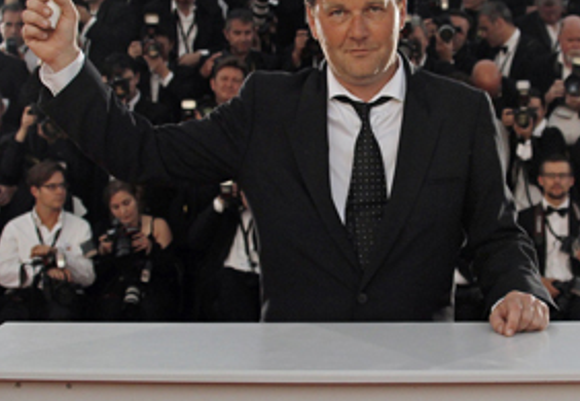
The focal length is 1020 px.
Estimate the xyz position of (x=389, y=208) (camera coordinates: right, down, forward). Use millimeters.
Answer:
(169, 14, 1711)

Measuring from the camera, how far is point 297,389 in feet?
4.39

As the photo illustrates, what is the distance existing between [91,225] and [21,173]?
399mm

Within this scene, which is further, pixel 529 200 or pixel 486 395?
pixel 529 200

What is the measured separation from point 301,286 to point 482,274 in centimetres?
32

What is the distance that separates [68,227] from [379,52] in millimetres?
3160

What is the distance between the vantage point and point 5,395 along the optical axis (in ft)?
4.58

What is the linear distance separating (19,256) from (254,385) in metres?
3.45

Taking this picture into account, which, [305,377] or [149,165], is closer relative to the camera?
[305,377]

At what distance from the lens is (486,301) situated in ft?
5.81

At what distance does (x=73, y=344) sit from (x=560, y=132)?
11.2ft

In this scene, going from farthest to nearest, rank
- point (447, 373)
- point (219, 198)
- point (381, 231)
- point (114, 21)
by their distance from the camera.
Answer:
1. point (114, 21)
2. point (219, 198)
3. point (381, 231)
4. point (447, 373)

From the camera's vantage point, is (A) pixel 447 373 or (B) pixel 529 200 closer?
(A) pixel 447 373

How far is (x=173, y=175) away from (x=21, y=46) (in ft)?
13.6

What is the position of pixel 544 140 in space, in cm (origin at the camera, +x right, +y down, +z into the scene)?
(115, -27, 452)

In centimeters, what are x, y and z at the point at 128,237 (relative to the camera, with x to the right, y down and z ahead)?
(-70, 16, 455)

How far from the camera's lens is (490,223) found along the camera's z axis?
177 cm

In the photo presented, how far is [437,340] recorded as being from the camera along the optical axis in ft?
4.93

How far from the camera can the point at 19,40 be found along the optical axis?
18.3ft

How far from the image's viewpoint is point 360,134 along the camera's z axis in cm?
176

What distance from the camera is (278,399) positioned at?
1343 millimetres

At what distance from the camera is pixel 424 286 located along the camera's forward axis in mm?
1759

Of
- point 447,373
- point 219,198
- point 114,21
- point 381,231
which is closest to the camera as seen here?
point 447,373
